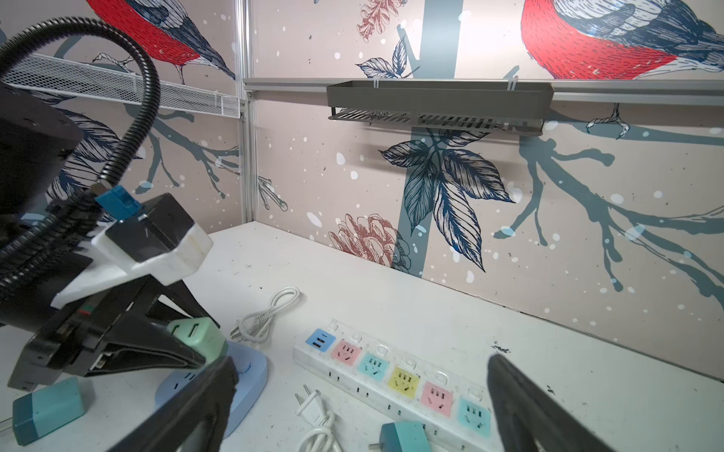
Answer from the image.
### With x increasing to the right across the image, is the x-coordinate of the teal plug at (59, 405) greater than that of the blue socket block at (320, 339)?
no

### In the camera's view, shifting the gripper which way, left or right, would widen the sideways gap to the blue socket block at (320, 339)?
right

